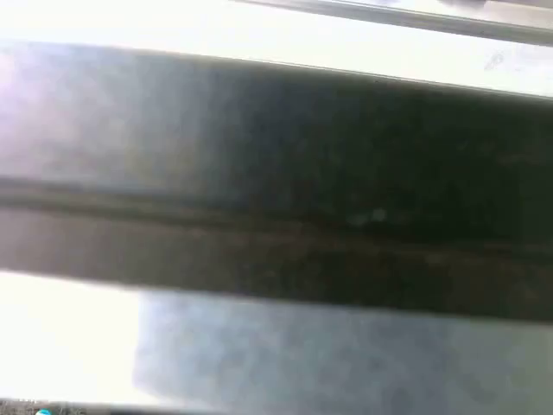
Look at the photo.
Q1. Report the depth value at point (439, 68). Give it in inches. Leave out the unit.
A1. 7.8

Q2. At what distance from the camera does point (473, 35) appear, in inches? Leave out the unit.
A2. 7.9

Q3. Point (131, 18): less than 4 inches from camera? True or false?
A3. False

